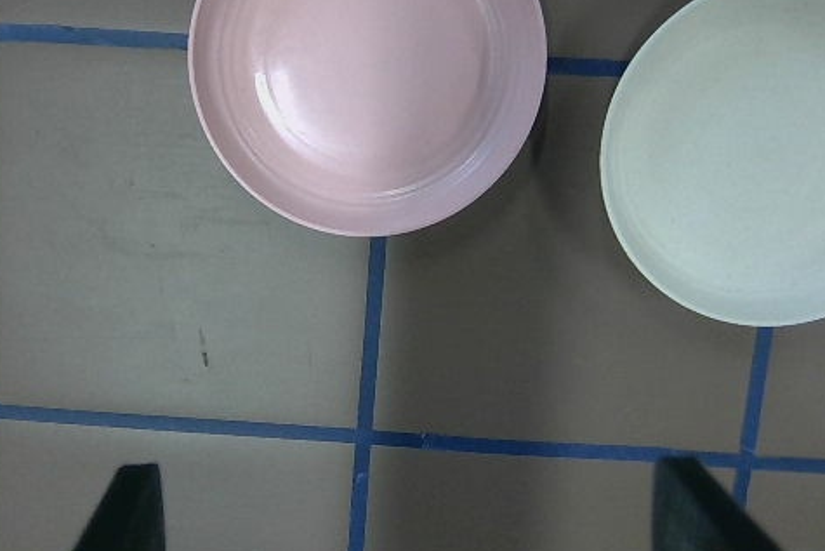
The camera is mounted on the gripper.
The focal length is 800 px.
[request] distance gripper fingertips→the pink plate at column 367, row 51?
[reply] 34.4cm
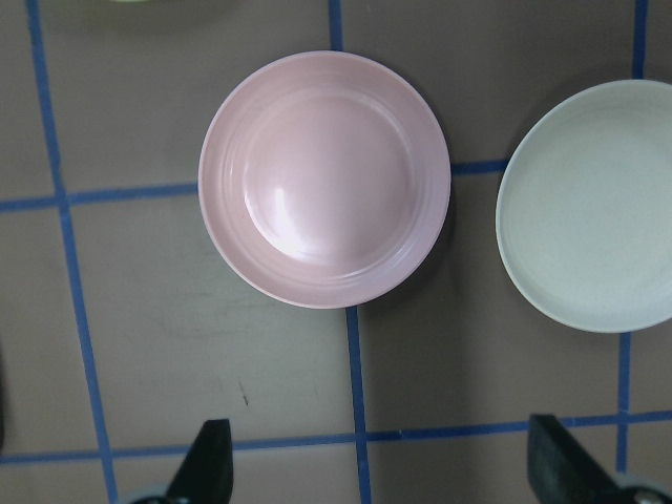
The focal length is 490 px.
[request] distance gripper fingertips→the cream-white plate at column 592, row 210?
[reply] 32.3cm
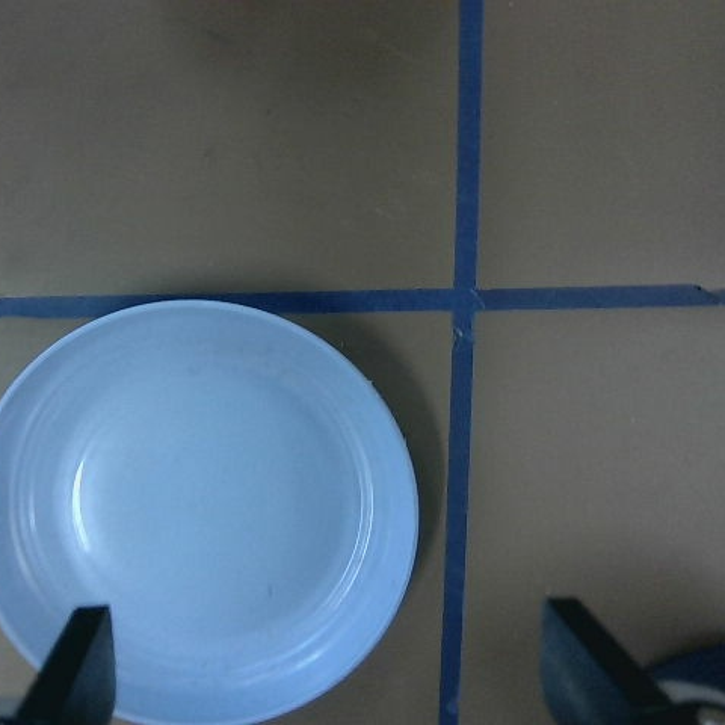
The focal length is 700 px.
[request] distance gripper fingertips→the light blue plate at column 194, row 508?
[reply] 17.7cm
